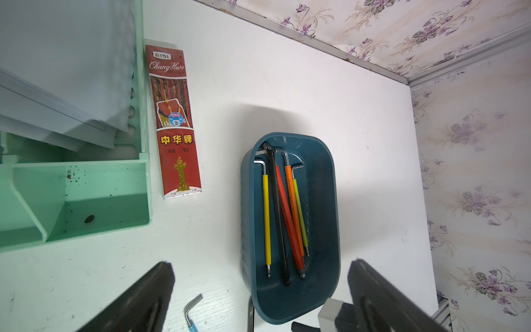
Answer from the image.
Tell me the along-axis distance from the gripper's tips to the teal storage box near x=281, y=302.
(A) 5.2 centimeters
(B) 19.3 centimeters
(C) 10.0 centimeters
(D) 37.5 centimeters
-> C
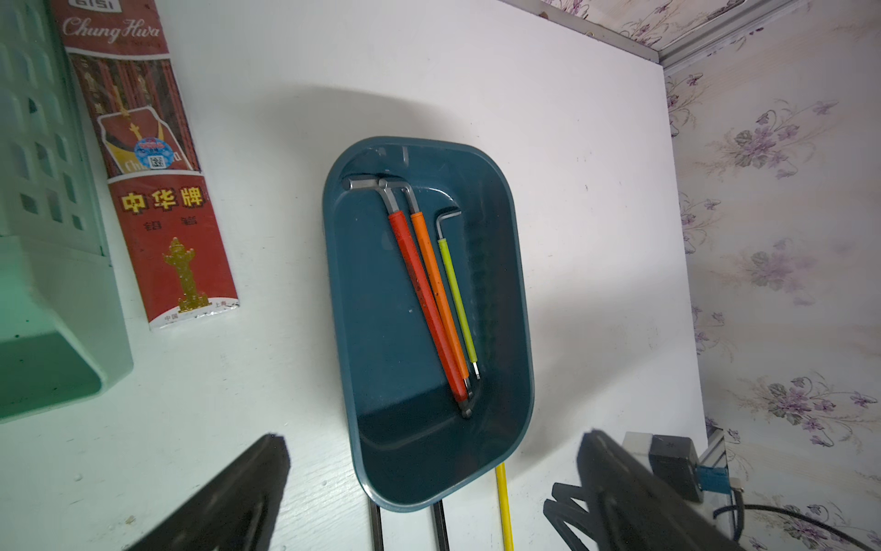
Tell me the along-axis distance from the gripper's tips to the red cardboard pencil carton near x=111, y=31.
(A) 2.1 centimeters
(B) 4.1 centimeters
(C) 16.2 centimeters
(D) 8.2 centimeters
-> C
